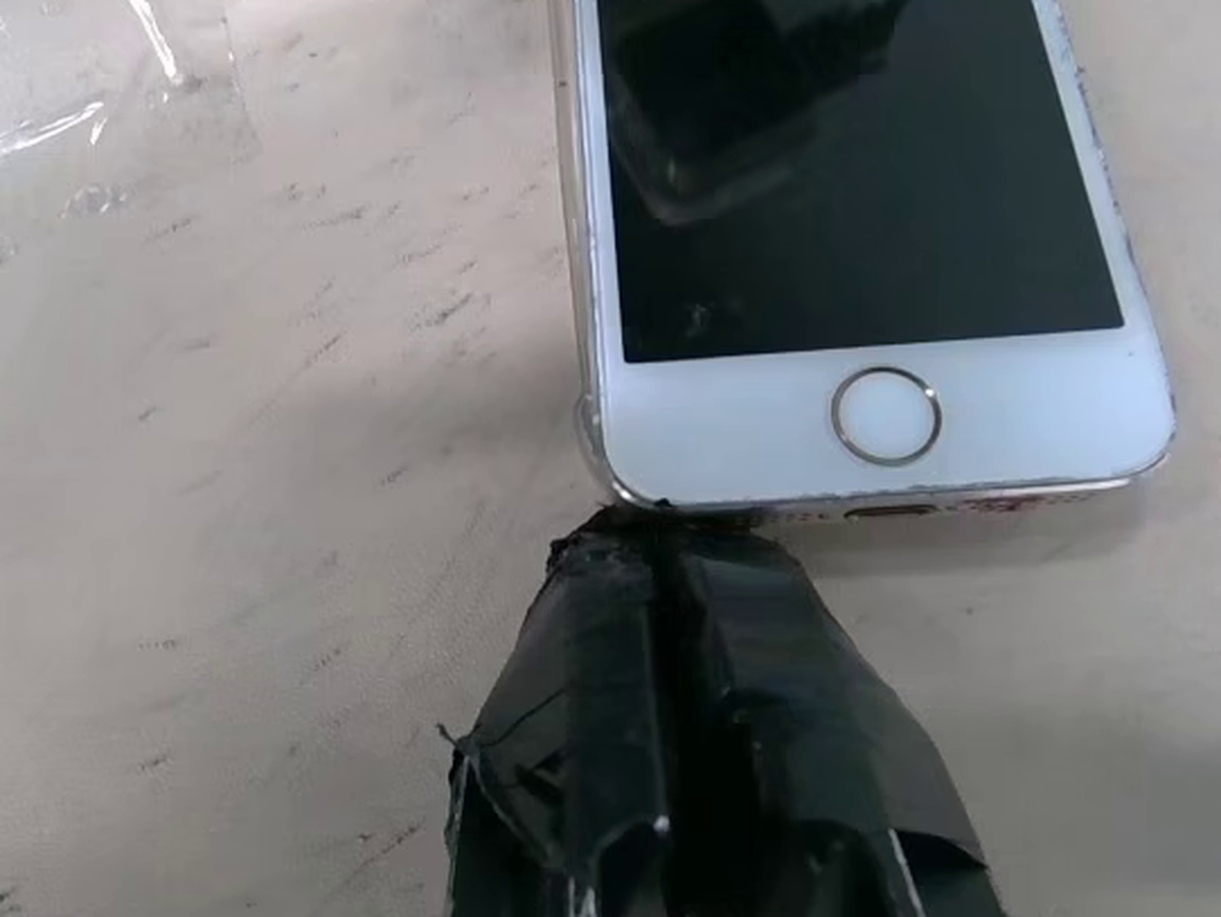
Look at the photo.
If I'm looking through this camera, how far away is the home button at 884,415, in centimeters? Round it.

9cm

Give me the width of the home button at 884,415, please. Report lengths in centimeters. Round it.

1cm

